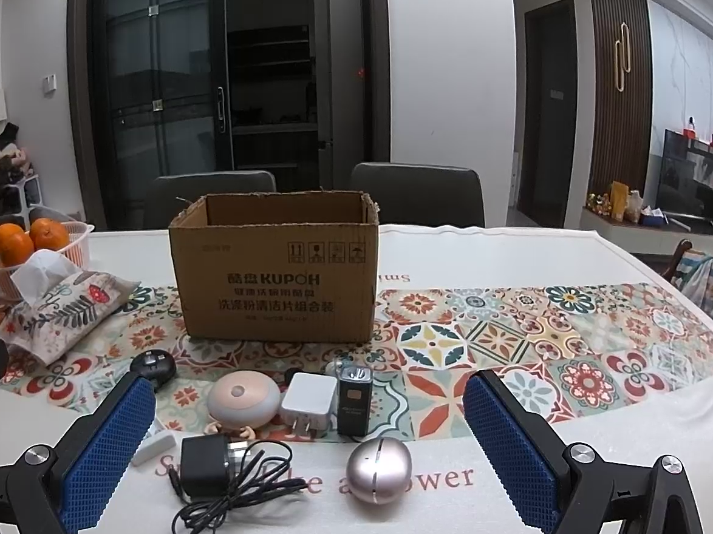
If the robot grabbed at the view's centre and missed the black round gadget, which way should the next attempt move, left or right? left
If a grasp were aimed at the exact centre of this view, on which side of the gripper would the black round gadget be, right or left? left
